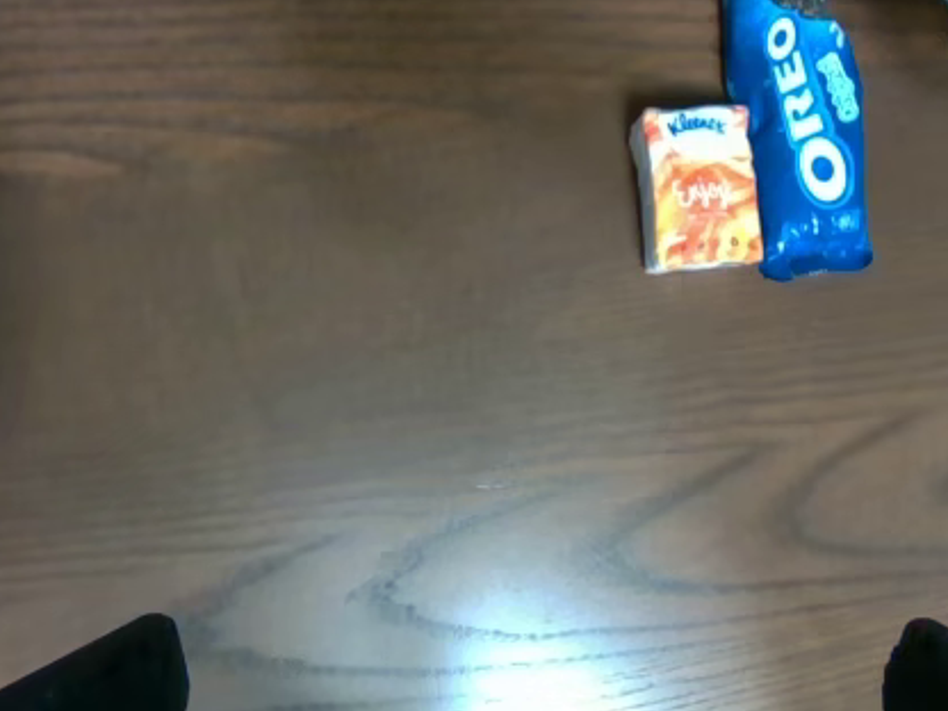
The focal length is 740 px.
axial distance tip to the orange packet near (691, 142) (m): 0.28
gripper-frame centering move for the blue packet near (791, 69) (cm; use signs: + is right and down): (12, -6)
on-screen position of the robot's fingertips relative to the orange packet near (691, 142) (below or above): below
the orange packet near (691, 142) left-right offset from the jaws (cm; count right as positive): 7
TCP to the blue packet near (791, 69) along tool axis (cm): 30
